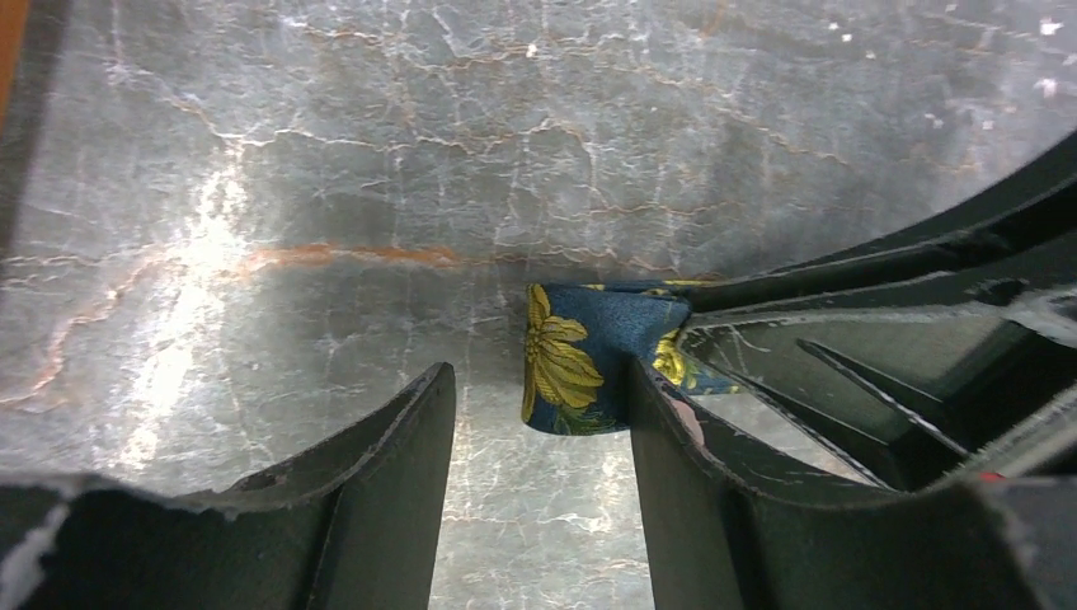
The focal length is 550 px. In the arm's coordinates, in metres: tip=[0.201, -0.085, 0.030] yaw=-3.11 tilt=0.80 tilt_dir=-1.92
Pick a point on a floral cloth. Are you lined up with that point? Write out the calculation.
Floral cloth: pixel (600, 324)
Where the gripper would land if lowered vertically: (539, 375)
Offset right in the picture ≈ 0.015 m
Offset up in the picture ≈ 0.015 m
Picture right, in the arm's axes = (cos(yaw), sin(yaw)) = (cos(-3.11), sin(-3.11)) = (-1.000, -0.032)
Picture up, in the arm's axes = (-sin(yaw), cos(yaw)) = (0.032, -1.000)
Move = offset right · picture right + offset up · picture up = 0.015 · (-1.000, -0.032) + 0.015 · (0.032, -1.000) = (-0.015, -0.015) m
New position = tip + move = (0.201, -0.085) + (-0.015, -0.015) = (0.186, -0.100) m
Distance to move = √((-0.015)² + (-0.015)²) = 0.021 m
Lined up (within 0.02 m)? 0.021 ≥ 0.02, so no
